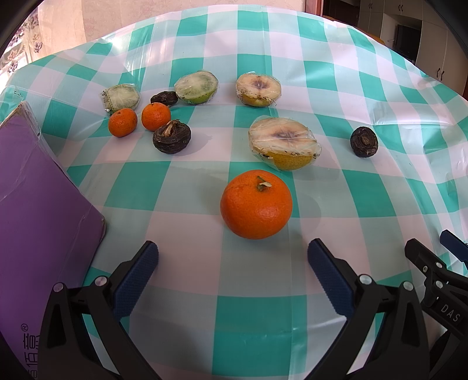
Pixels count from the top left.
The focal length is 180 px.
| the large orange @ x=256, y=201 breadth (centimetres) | 4.3 |
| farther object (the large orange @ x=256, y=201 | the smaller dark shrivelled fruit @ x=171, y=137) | smaller dark shrivelled fruit |
